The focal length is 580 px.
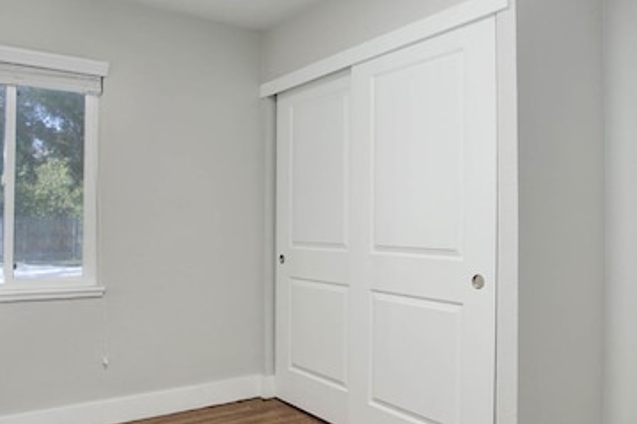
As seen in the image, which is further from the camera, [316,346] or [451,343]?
[316,346]

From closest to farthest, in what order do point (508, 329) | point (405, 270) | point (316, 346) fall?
point (508, 329) < point (405, 270) < point (316, 346)

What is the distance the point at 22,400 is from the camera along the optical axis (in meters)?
3.13

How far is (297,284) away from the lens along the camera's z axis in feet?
12.5

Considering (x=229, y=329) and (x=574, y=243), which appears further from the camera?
(x=229, y=329)

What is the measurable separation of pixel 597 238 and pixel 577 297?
0.32m

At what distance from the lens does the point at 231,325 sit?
3887mm

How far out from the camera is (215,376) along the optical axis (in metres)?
3.81

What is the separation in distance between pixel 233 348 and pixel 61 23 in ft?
7.45

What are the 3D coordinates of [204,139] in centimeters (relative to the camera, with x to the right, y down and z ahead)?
(-75, -48, 380)

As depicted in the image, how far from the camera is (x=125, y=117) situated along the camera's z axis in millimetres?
3499

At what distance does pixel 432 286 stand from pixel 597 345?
83cm

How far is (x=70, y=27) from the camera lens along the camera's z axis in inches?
131

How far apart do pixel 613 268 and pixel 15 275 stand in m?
3.13

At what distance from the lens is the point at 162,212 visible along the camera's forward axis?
363 cm

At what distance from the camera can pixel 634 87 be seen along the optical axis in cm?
273

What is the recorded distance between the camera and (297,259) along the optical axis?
378 cm

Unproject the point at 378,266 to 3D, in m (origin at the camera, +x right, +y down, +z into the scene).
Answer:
(0.32, 0.29, 3.05)

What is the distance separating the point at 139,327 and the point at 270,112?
167 centimetres

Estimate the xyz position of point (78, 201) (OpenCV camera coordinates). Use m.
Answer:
(-1.42, -0.06, 3.40)

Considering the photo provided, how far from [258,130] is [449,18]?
1754 mm

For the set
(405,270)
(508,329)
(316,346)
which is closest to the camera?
(508,329)

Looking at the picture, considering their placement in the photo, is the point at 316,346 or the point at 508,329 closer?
the point at 508,329
